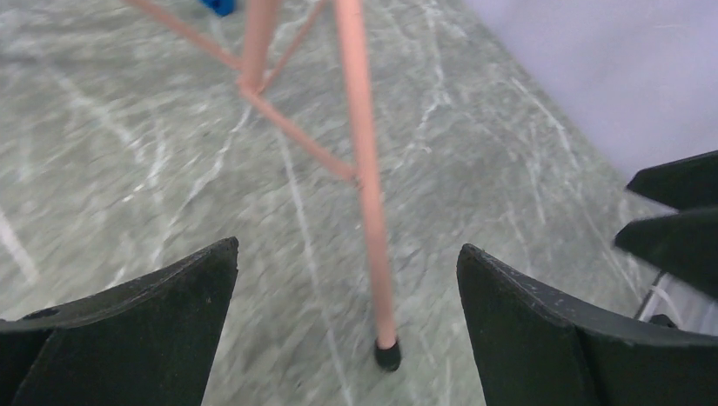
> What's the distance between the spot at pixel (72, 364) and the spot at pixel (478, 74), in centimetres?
Around 52.4 centimetres.
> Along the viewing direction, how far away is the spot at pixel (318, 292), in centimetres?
The spot at pixel (318, 292) sits about 29.4 centimetres away.
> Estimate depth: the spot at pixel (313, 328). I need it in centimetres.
The depth is 28.0 centimetres.
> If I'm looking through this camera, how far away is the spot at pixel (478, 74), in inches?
It's roughly 19.7 inches from the lens.
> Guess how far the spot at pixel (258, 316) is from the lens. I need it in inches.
It's 10.6 inches away.
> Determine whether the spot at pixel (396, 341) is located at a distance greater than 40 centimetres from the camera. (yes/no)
No.
